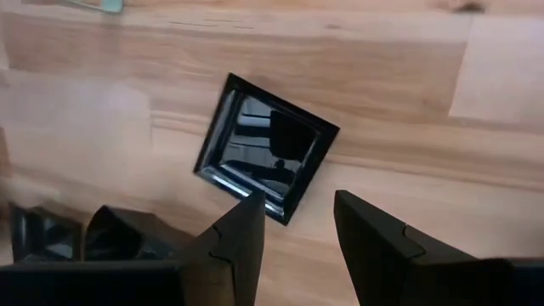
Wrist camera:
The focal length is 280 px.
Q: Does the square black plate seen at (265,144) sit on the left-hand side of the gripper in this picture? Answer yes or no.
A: yes
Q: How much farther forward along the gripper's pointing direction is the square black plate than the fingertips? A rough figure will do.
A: 53mm
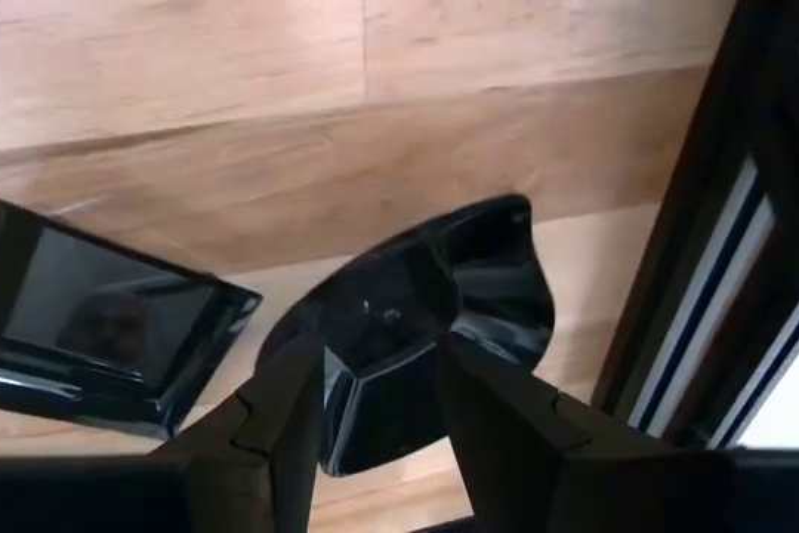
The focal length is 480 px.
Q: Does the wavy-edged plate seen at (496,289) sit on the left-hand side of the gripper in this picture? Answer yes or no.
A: no
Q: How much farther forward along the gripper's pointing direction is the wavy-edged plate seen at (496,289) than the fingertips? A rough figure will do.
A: 50mm
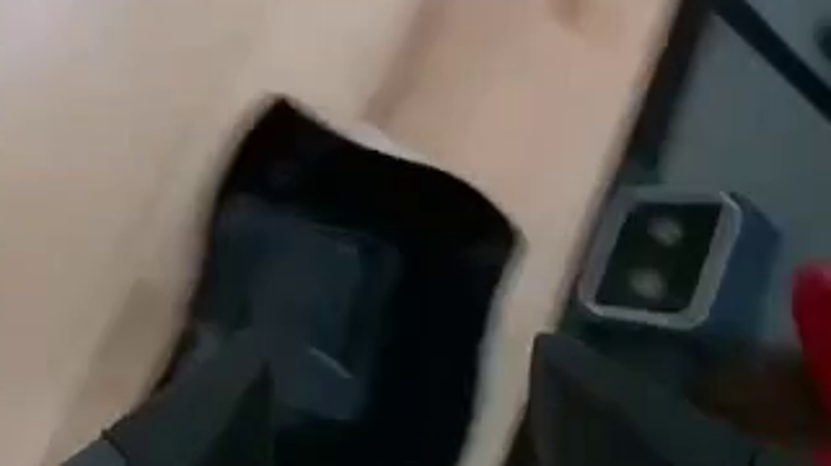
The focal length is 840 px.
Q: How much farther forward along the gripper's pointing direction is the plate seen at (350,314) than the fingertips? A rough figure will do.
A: 118mm
